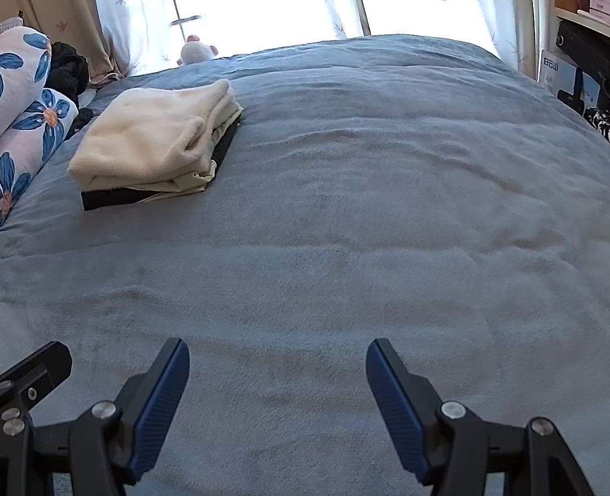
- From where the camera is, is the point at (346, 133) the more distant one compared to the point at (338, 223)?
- Yes
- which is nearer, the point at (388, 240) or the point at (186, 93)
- The point at (388, 240)
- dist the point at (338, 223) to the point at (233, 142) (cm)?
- About 30 centimetres
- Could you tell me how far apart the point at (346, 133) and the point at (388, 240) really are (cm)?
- About 26 centimetres
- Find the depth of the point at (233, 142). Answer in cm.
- About 59 centimetres
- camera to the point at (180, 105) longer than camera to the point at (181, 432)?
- Yes
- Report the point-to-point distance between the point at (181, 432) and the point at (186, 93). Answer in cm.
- About 63 centimetres
